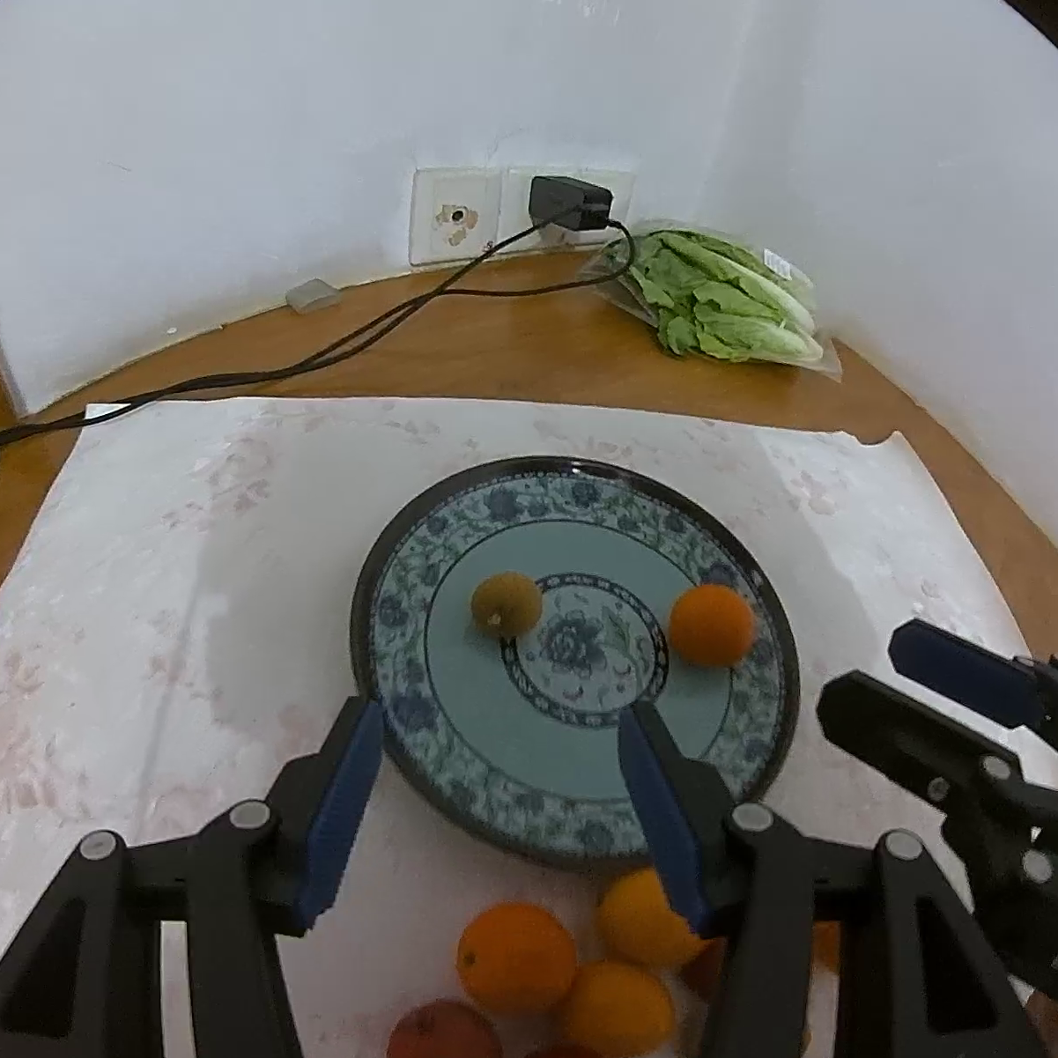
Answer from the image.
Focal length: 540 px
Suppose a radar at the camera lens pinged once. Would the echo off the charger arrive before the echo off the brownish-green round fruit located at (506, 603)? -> no
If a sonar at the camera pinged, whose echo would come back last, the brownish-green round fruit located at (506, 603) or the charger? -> the charger
